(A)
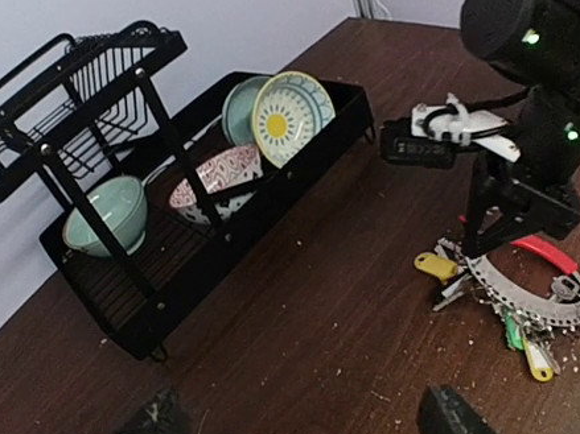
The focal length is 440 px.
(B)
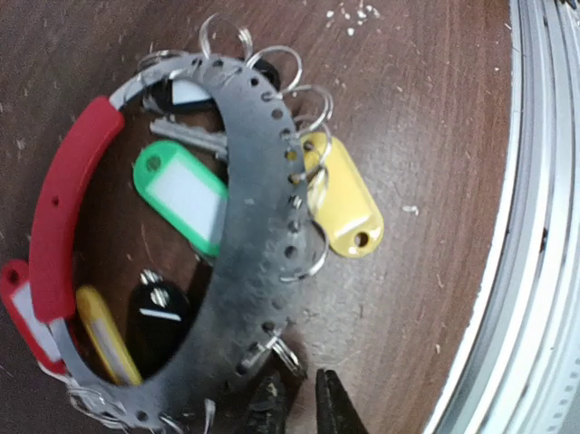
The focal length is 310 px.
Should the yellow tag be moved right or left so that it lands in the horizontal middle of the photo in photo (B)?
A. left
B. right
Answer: B
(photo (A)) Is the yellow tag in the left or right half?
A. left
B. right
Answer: B
